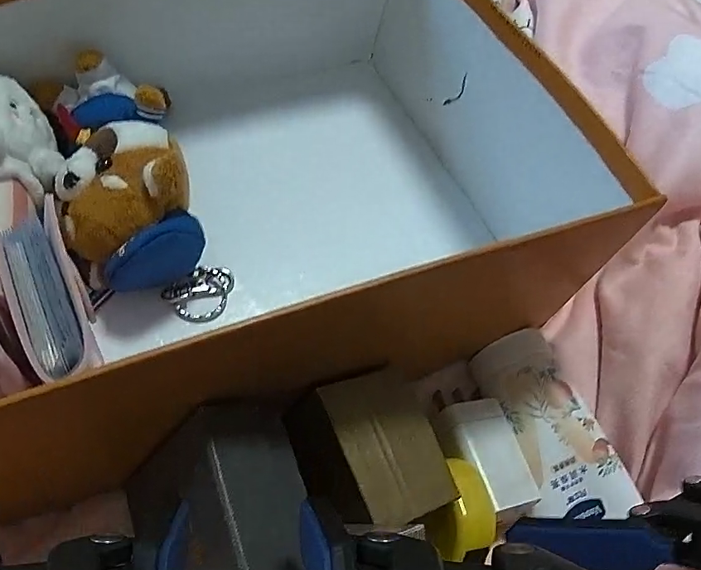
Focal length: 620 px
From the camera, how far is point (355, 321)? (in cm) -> about 17.9 centimeters
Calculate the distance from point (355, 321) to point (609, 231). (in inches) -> about 4.2 inches
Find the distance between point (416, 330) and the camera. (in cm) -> about 20.9 centimeters
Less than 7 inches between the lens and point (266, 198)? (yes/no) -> no
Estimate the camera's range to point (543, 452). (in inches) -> about 9.6 inches
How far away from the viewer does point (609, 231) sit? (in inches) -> about 8.5 inches
